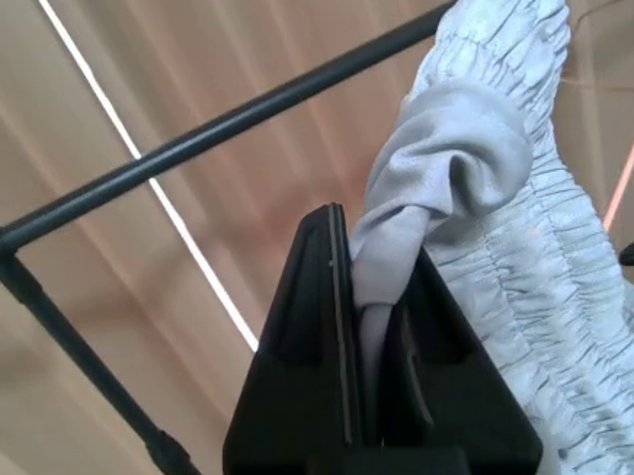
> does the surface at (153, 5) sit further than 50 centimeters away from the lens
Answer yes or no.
Yes
